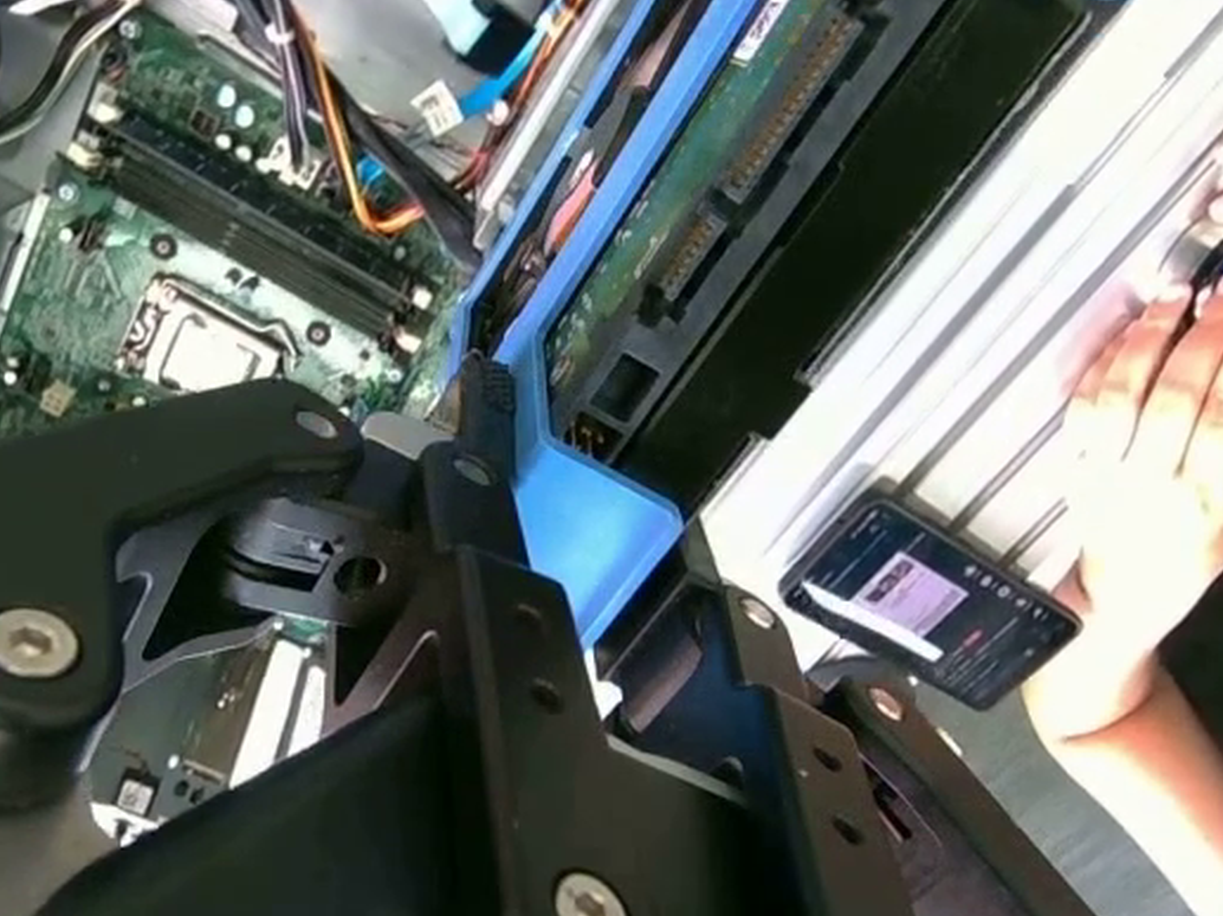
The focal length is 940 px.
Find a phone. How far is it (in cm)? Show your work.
Position in the image: (885, 578)
Opposite edges: (894, 662), (967, 545)
Apparent size = sqrt((967 - 894)**2 + (662 - 545)**2) = 138 px
True size ~ 7.8 cm
Depth = focal length * true size / apparent size = 940 * 7.8 / 138 = 53.1 cm
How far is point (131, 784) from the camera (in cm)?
37.1
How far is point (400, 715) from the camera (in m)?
0.081
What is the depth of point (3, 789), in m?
0.063
